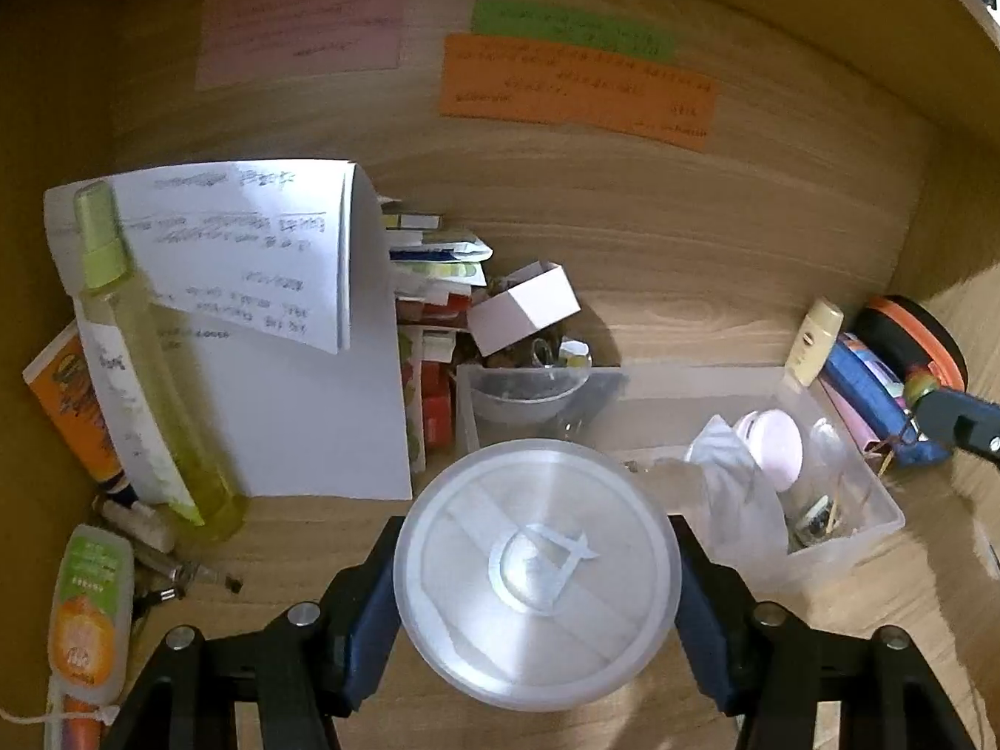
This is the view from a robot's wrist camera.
A person stands across from the camera looking straight at it. To that person, is the round translucent jar on the left or right side of the yellow-green spray bottle seen at (146, 404)?
Answer:
Left
After mirroring the image left-to-right, which would appear higher, the round translucent jar or the yellow-green spray bottle seen at (146, 404)?
Answer:
The yellow-green spray bottle
Scanning the photo from its left edge to its right, does the centre come before or after the yellow-green spray bottle seen at (146, 404)?
Answer:
After
Suppose the photo fades out column by column, beginning on the left. Is the bin seen at (686, 379) gone before the middle of the picture?
Answer:
No
If a second camera were placed far out along the first camera's view direction, facing back at it, which object would it see as closer, the yellow-green spray bottle seen at (146, 404) or the round translucent jar?
Answer:
The yellow-green spray bottle
A gripper starting at the camera moves straight at a fixed speed. Which of the yellow-green spray bottle seen at (146, 404) or the round translucent jar takes less time to reach?
Answer:
The round translucent jar
